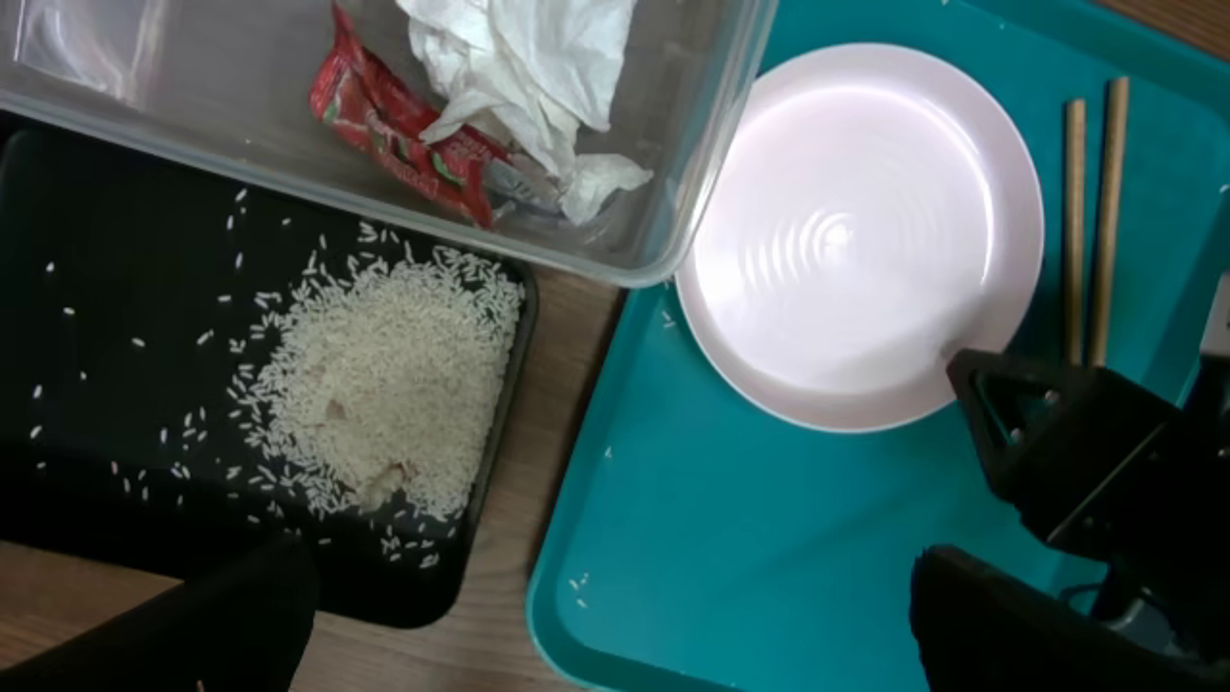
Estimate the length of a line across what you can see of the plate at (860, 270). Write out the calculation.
Real span ≈ 19.0 cm
Edge pixels: (799, 423), (944, 63)
Apparent span = sqrt((944 - 799)^2 + (423 - 63)^2) = 388 px
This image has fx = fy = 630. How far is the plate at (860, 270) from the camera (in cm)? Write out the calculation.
Distance from the camera = focal length * real span / apparent span = 630 * 19.0 / 388 = 30.9 cm
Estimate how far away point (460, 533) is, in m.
0.327
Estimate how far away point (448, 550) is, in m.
0.328
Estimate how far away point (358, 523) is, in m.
0.323
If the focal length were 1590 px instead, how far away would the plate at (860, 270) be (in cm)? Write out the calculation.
Distance from the camera = focal length * real span / apparent span = 1590 * 19.0 / 388 = 77.9 cm
